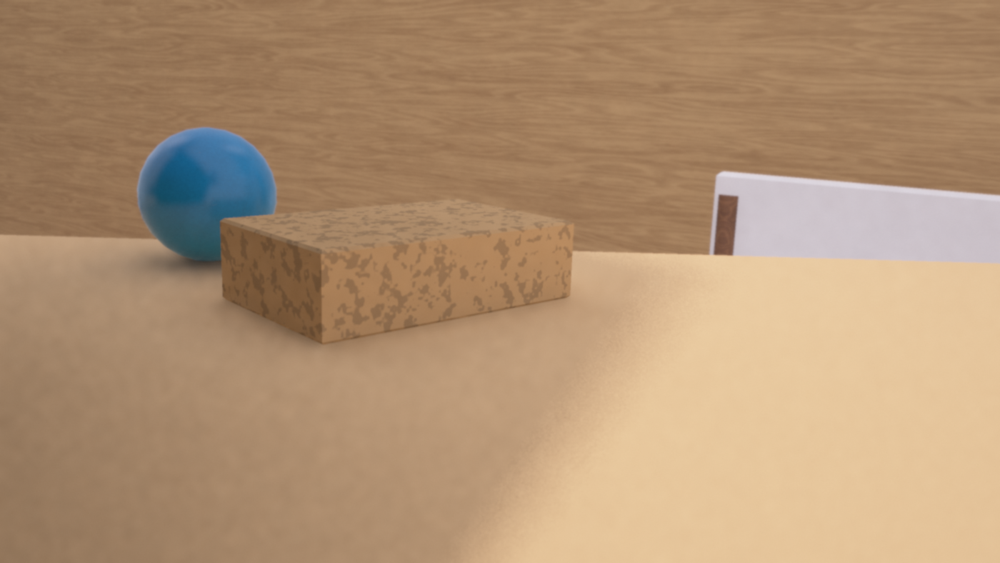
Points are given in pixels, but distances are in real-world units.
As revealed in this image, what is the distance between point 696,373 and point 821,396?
1.05 inches

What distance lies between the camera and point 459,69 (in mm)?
2720

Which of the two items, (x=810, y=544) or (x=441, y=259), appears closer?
(x=810, y=544)

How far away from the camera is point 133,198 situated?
3663mm

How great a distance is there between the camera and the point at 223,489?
0.453 feet

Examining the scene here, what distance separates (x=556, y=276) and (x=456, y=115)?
255.0 cm

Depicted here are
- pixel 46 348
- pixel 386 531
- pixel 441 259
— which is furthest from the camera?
pixel 441 259

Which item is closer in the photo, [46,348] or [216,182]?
[46,348]

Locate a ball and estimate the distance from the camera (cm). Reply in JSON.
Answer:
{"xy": [202, 189], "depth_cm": 27.2}

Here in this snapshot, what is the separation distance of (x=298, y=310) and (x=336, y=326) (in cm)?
1.2

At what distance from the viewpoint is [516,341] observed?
0.720 feet

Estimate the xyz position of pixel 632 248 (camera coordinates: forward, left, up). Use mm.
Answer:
(2516, -368, 92)

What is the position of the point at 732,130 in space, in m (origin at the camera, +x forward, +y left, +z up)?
(2.309, -0.592, 0.385)

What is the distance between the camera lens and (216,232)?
0.278 meters

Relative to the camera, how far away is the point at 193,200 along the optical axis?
27.2cm

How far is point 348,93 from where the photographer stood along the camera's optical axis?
296.6cm

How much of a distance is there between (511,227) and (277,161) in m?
3.079

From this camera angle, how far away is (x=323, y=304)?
208 millimetres
